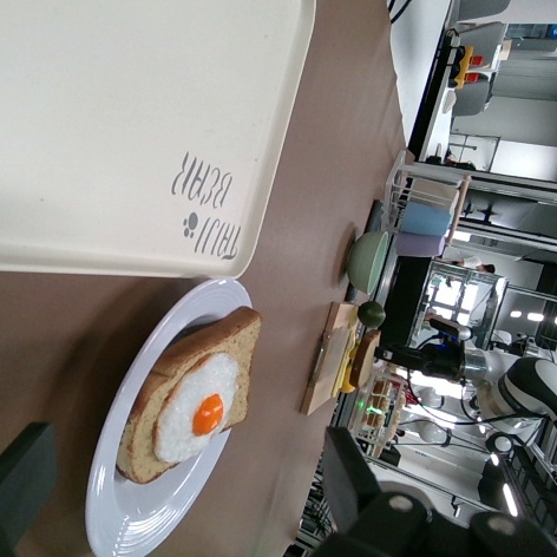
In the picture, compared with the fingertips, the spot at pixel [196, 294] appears higher.
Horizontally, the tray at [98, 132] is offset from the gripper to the left.
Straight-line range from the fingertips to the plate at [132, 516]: 0.203 m.
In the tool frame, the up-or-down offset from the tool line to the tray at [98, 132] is 0.130 m up.
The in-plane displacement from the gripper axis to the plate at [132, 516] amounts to 0.052 m left and 0.122 m down.
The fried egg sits 0.176 m from the gripper's fingertips.
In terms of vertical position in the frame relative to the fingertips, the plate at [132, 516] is further down.
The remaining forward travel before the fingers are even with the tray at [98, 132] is 0.078 m.
